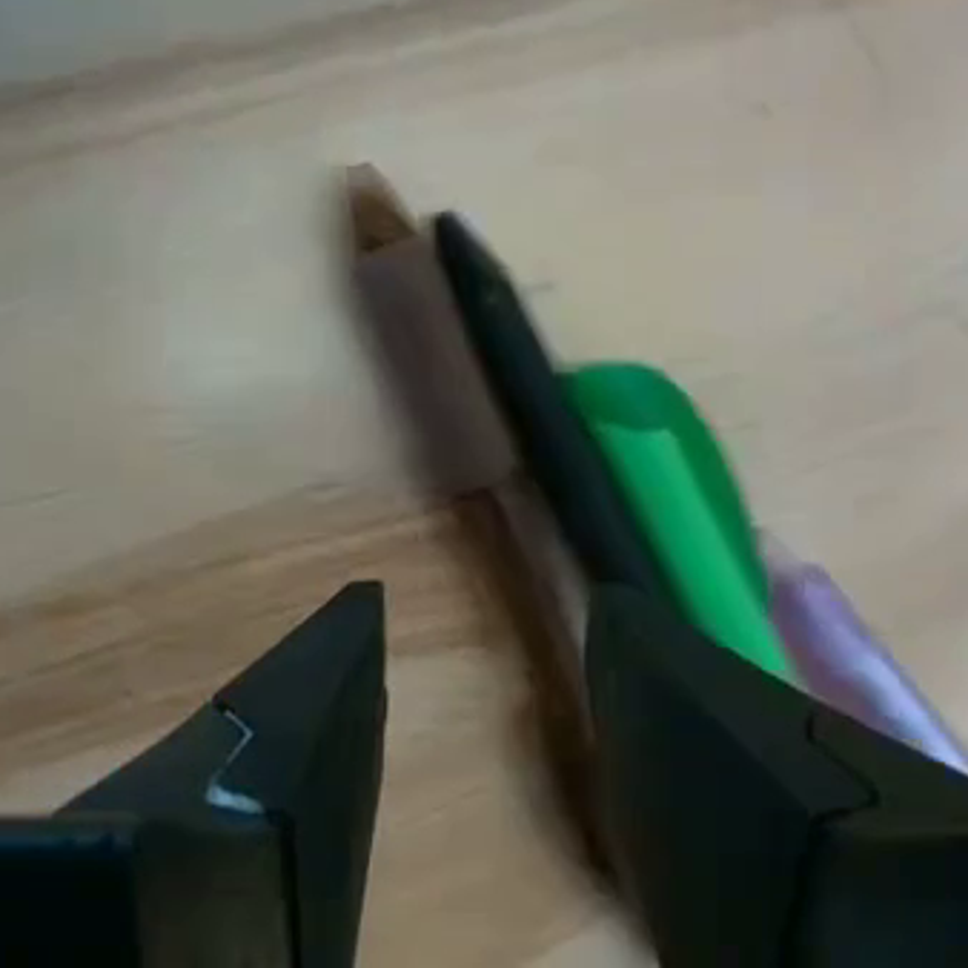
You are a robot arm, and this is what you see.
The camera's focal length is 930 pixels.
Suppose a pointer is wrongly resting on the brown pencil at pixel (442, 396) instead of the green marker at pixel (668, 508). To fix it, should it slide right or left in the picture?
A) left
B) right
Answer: B)
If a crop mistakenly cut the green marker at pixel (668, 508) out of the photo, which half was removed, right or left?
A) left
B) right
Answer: B)
